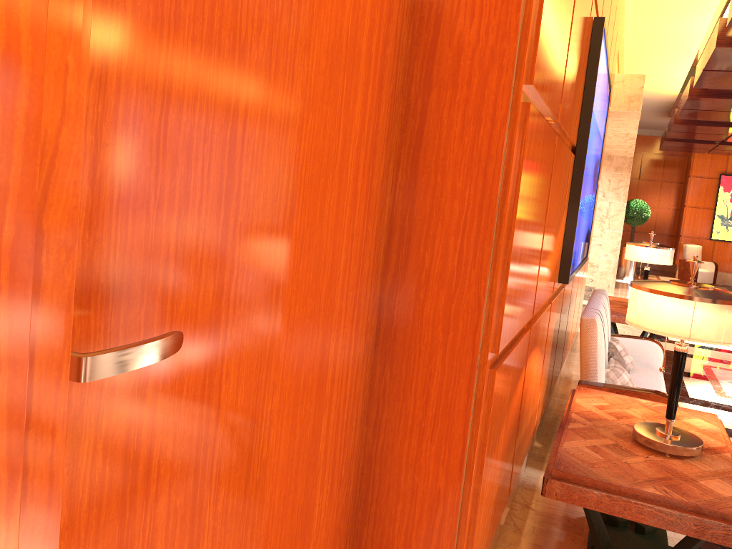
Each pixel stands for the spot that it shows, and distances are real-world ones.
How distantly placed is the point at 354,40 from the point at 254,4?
45cm

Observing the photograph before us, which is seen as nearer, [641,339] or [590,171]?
[590,171]

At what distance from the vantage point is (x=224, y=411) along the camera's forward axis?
4.04 ft

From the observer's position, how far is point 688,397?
5640 mm

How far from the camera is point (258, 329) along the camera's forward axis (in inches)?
51.5

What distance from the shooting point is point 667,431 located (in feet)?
8.64

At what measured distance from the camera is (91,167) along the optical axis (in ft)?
2.77

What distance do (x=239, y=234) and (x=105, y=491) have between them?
486 millimetres

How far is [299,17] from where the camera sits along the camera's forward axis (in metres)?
1.29

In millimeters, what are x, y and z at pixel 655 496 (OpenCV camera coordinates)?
(994, 848, 2172)

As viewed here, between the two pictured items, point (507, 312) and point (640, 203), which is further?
point (640, 203)

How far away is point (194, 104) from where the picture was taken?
3.36 feet

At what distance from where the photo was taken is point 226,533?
1.30 m

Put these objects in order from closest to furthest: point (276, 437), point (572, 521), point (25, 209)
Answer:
point (25, 209) < point (276, 437) < point (572, 521)

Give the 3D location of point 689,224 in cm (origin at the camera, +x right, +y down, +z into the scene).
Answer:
(861, -65, 1686)

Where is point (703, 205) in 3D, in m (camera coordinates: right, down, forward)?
(8.91, -1.15, 16.71)

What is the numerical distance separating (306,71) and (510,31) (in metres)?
0.72

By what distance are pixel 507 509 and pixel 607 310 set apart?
6.32 feet

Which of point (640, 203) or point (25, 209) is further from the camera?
point (640, 203)

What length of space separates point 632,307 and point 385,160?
137cm

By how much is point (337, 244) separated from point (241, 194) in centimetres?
47

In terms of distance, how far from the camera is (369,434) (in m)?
2.00

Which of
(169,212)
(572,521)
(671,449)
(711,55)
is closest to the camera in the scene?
(169,212)
